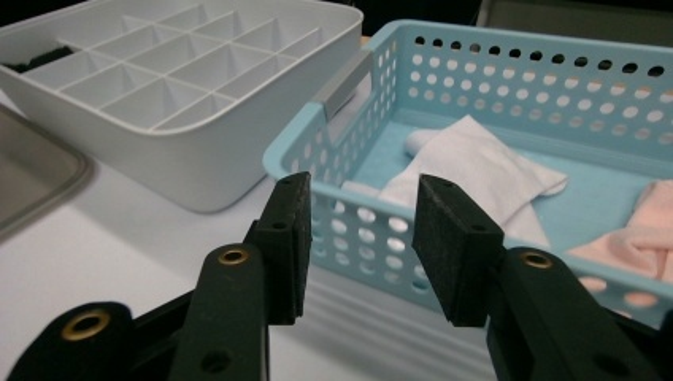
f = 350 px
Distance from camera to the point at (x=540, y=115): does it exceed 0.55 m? No.
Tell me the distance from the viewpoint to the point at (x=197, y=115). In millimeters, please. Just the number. 264
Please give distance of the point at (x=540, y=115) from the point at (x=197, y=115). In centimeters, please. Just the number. 27.6
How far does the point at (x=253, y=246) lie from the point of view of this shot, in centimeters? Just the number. 7.1
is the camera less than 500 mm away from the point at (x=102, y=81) Yes.
